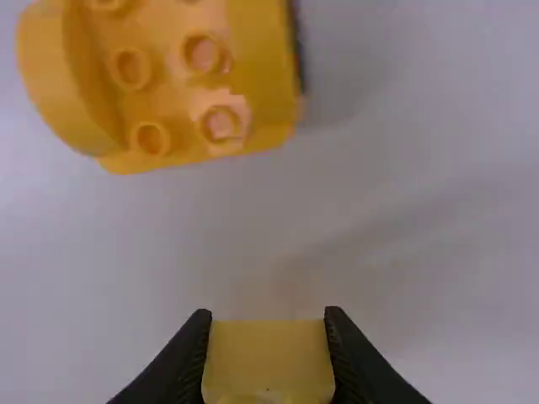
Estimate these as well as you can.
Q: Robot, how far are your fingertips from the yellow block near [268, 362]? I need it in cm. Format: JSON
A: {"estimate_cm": 1.4}
